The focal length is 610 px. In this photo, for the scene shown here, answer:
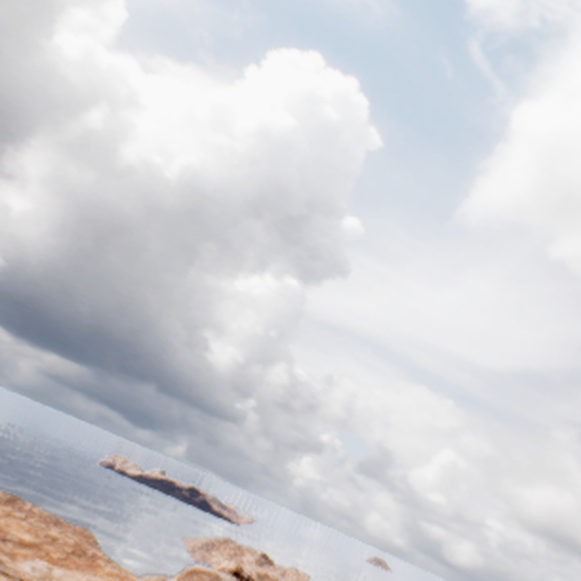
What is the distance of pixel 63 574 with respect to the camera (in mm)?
45373

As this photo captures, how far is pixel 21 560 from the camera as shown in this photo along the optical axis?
144ft

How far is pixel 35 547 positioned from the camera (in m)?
47.9

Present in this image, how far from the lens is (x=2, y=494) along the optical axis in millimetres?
54126
